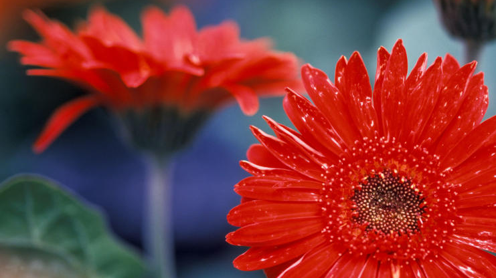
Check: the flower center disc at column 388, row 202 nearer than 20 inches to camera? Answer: Yes.
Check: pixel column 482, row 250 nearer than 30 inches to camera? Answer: Yes.
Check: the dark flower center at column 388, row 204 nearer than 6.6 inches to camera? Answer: No.
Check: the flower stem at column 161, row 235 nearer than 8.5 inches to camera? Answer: No.
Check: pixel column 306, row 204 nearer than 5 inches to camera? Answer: No.
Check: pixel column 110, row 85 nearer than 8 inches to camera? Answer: No.
